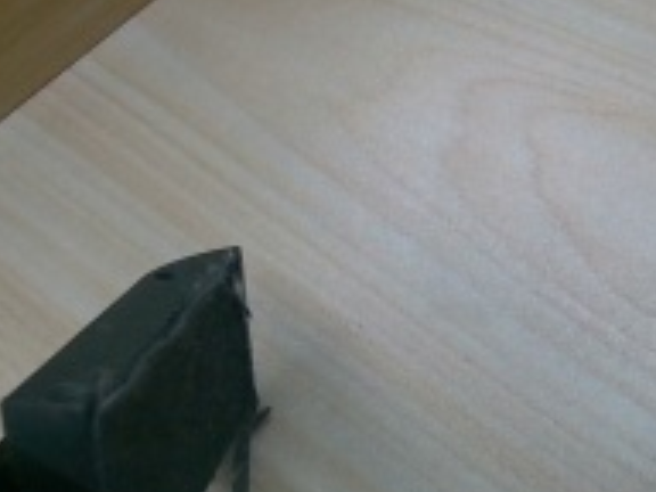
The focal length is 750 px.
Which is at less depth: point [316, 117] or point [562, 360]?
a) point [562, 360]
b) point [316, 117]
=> a)
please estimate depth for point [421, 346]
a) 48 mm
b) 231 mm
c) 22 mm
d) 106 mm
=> d)
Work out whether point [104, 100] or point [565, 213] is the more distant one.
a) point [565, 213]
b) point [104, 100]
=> b)
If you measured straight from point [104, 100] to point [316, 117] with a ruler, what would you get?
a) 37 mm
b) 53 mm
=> a)
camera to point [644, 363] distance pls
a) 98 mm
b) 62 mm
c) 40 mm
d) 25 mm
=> a)
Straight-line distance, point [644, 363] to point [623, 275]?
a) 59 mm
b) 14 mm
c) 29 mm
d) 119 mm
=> b)
